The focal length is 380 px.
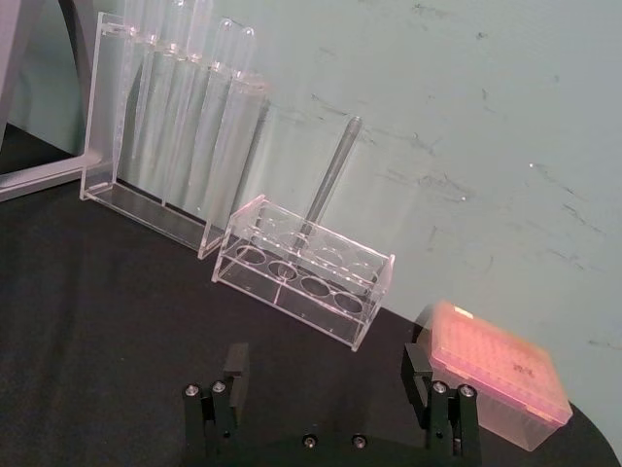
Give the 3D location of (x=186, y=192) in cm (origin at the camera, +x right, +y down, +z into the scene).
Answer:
(-14.6, -5.0, 45.6)

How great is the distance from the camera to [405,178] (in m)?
0.378

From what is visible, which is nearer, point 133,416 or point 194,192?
point 133,416

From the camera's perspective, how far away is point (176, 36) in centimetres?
34.3

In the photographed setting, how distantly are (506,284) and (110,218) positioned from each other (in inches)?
16.27

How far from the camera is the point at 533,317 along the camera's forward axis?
15.38 inches

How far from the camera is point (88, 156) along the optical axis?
392 millimetres

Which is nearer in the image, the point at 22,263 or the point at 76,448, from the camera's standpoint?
the point at 76,448

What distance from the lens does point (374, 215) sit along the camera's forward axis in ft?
1.315

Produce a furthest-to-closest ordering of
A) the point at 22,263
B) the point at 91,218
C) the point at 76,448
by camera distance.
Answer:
the point at 91,218
the point at 22,263
the point at 76,448

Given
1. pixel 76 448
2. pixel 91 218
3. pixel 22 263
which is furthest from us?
pixel 91 218

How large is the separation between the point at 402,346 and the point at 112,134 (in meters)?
0.374

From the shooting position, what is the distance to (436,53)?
0.331 meters

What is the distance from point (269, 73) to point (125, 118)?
0.529 ft

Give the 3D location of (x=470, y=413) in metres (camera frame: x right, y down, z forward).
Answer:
(0.055, 0.061, 0.129)

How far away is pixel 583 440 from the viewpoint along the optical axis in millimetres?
363

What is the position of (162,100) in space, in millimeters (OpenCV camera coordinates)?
(-159, -145, 416)

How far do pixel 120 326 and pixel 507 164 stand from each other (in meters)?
0.353

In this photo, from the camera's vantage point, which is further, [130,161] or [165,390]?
[130,161]

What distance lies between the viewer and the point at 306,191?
413 millimetres

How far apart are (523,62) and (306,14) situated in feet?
0.635

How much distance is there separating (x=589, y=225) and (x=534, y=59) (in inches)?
6.13

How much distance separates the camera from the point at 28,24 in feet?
1.032
